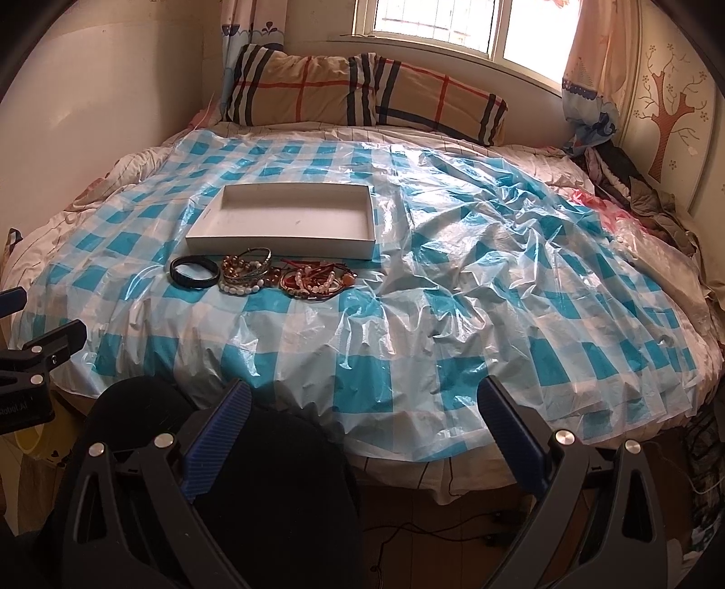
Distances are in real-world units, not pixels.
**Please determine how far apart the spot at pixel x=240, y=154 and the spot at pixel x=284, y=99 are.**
37.2 centimetres

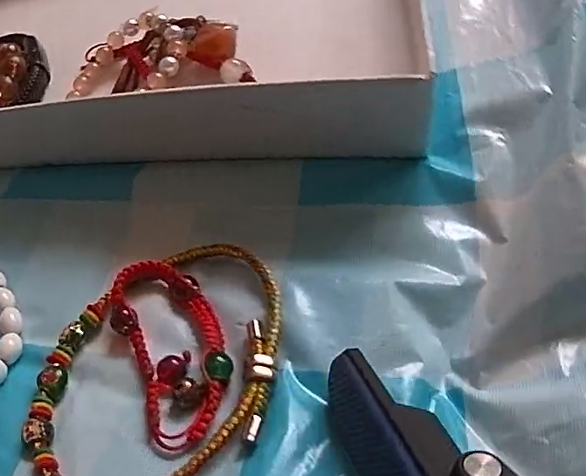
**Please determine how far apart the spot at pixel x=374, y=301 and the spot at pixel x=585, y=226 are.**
6.1 centimetres

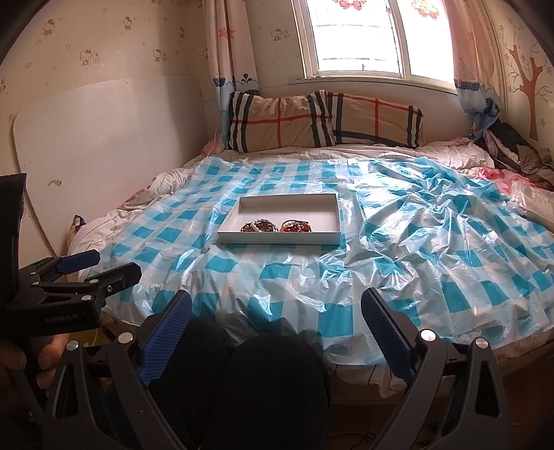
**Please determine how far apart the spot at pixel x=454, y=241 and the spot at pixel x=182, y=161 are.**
141.5 centimetres

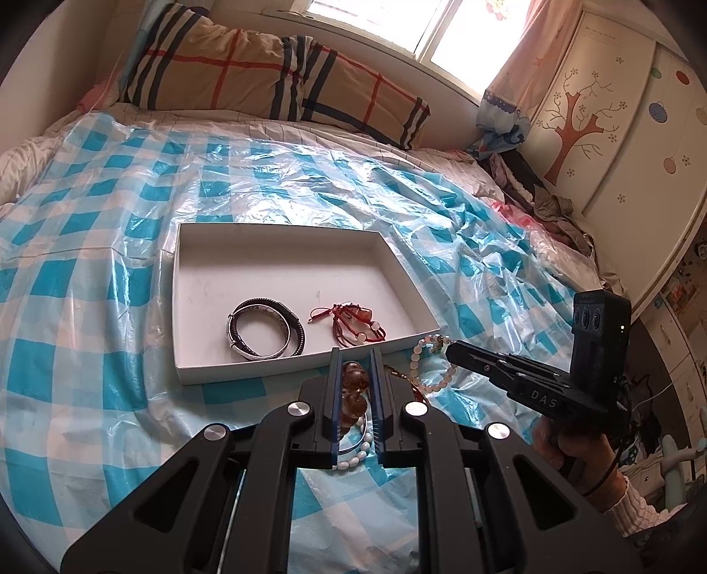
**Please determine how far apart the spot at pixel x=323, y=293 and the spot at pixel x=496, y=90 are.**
142.8 centimetres

